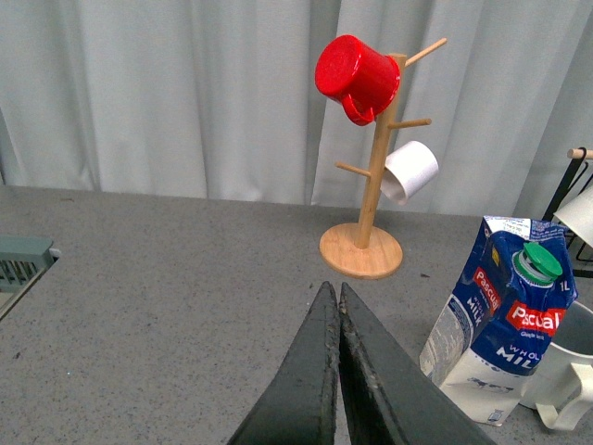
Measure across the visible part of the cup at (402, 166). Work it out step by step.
Real size ≈ 6.1 cm
Endpoints: (391, 154), (421, 187)
Size in the image = √((421 − 391)² + (187 − 154)²) = 45 px
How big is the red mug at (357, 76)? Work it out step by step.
Real size ≈ 9.2 cm
Endpoints: (326, 48), (388, 105)
Size in the image = √((388 − 326)² + (105 − 48)²) = 84 px
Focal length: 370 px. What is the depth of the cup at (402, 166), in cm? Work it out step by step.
Distance from the camera = focal length × real size / size in the image = 370 × 6.1 / 45 = 50.2 cm
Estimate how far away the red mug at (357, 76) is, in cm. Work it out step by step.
Distance from the camera = focal length × real size / size in the image = 370 × 9.2 / 84 = 40.5 cm
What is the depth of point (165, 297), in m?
0.483
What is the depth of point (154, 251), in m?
0.561
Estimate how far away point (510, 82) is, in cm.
56.8
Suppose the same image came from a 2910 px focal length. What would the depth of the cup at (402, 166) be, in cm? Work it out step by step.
Distance from the camera = focal length × real size / size in the image = 2910 × 6.1 / 45 = 394.5 cm
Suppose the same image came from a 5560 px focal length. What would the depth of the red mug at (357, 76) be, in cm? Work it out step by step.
Distance from the camera = focal length × real size / size in the image = 5560 × 9.2 / 84 = 609.0 cm
